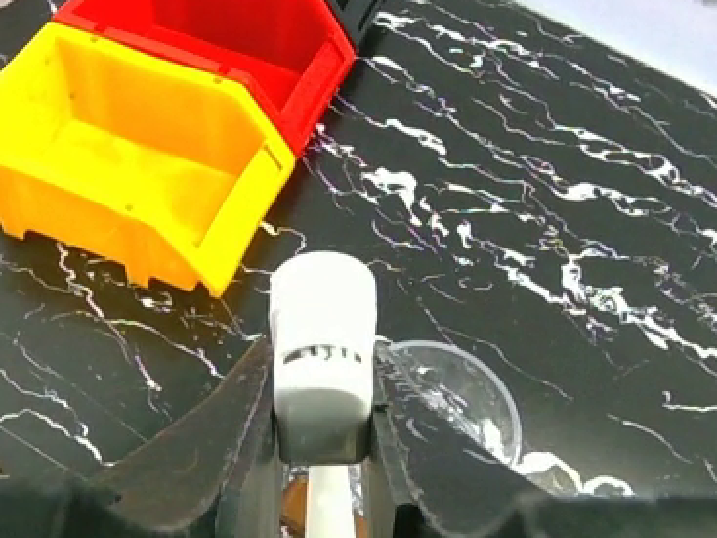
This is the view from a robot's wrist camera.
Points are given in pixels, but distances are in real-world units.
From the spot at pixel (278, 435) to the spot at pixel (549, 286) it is 43.1 cm.
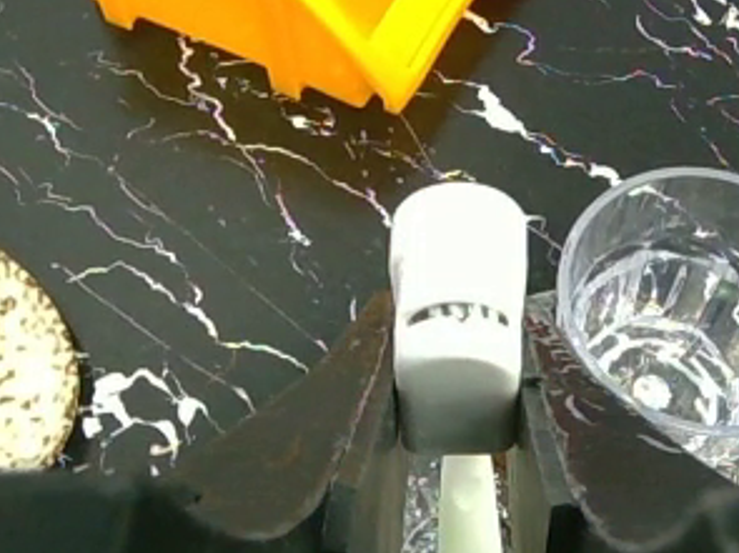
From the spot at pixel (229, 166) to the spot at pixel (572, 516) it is 35.5 cm.
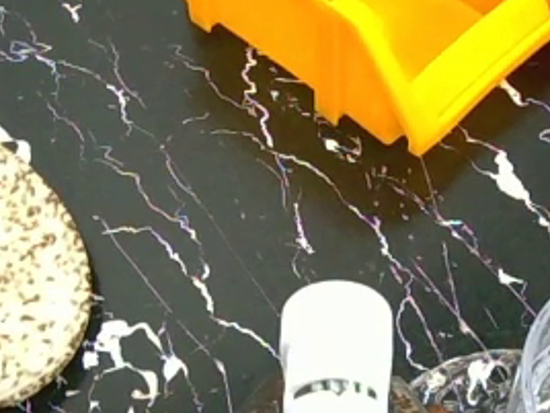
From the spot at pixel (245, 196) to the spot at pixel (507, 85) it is 14.5 cm.
